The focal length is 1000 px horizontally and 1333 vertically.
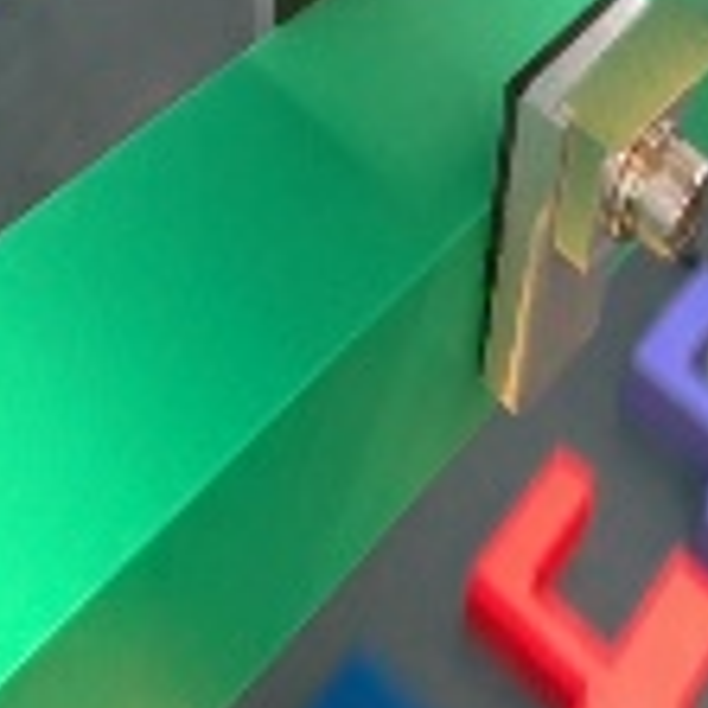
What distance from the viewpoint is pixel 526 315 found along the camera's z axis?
141mm

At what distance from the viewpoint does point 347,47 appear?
5.91 inches

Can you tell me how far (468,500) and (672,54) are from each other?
367mm

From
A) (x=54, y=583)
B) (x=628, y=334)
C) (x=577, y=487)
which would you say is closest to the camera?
(x=54, y=583)

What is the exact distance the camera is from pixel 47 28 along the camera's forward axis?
0.420m

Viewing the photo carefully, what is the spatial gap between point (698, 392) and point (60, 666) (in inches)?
16.49

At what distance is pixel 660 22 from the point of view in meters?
0.125

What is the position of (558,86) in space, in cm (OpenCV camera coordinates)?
(2.5, -2.4, 12.3)

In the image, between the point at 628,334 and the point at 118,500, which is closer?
the point at 118,500

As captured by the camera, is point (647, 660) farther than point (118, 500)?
Yes

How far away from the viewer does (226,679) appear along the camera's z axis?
0.141 meters

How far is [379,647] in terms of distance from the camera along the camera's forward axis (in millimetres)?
441

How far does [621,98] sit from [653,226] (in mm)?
12

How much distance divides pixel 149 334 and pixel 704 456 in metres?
0.408

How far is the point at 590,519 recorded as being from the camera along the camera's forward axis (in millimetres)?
476

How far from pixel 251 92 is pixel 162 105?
319mm

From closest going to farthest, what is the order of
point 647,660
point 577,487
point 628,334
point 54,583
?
point 54,583
point 647,660
point 577,487
point 628,334

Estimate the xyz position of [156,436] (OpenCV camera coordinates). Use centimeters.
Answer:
(-2.3, 0.7, 11.6)

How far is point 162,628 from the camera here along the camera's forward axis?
4.75 inches

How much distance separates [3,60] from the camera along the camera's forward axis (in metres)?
0.409

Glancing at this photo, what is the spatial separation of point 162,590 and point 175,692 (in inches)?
0.77

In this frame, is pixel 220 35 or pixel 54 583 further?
pixel 220 35

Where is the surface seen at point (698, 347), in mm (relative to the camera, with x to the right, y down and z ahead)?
(171, -2, 497)
